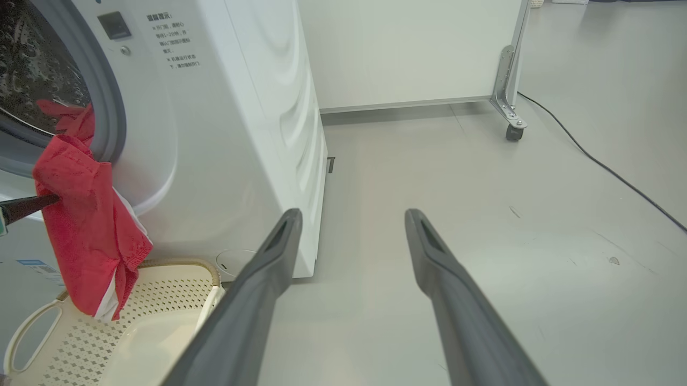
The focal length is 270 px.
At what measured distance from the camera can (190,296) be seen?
1.616ft

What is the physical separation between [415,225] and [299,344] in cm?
43.2

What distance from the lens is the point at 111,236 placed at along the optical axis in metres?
0.357

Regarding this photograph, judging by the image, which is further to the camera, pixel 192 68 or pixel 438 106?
pixel 438 106

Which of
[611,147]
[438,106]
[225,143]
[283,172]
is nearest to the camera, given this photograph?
[225,143]

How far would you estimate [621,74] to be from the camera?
1.063m

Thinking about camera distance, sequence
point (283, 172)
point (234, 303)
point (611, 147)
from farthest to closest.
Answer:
1. point (611, 147)
2. point (283, 172)
3. point (234, 303)

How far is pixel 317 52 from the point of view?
2.571 feet

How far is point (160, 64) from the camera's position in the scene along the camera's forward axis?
24.1cm

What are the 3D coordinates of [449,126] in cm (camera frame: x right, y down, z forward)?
(37.1, -29.5, 91.1)

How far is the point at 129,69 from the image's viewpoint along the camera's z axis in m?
0.261

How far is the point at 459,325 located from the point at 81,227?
484 mm

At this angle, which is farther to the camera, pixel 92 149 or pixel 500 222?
pixel 500 222

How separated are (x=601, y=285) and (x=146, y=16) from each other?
763mm

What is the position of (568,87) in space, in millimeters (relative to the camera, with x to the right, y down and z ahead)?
(904, -493, 1017)

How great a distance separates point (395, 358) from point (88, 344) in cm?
51.8

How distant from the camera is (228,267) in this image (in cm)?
48.9

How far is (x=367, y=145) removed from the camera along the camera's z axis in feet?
2.890

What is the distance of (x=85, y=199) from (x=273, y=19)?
370mm

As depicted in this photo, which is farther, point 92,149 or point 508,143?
point 508,143

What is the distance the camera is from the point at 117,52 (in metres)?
0.249

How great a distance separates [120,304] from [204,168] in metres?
0.287

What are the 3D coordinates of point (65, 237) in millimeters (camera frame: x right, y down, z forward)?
(-389, 37, 355)
